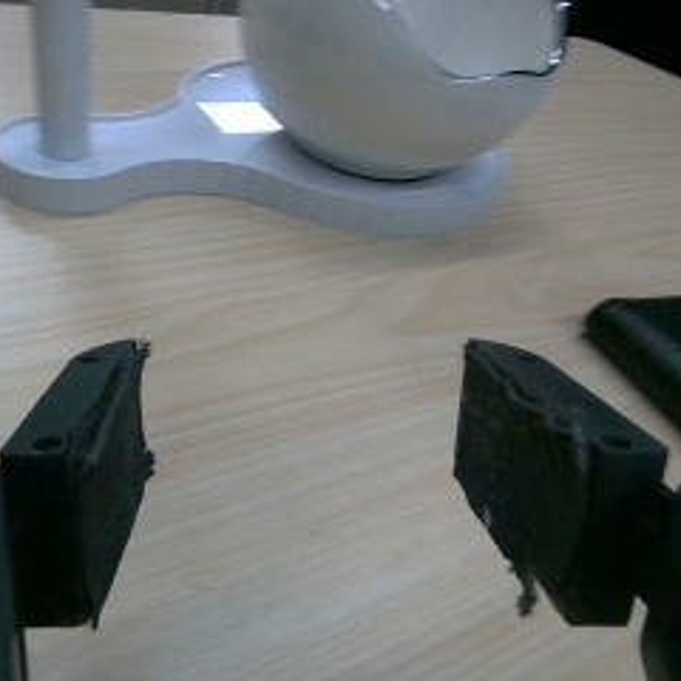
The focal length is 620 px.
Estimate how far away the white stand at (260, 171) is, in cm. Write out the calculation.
Physical size: about 17.6 cm
Edge pixels: (41, 99), (448, 234)
Size in the image = sqrt((448 - 41)^2 + (234 - 99)^2) = 429 px
Distance from the camera = focal length * physical size / size in the image = 620 * 17.6 / 429 = 25.4 cm
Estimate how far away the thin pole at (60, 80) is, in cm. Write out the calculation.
Physical size: about 1.8 cm
Edge pixels: (38, 80), (89, 80)
Size in the image = 89 - 38 = 51 px
Distance from the camera = focal length * physical size / size in the image = 620 * 1.8 / 51 = 21.9 cm
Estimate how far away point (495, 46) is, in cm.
27.9
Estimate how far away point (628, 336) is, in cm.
21.8
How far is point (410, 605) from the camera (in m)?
0.138
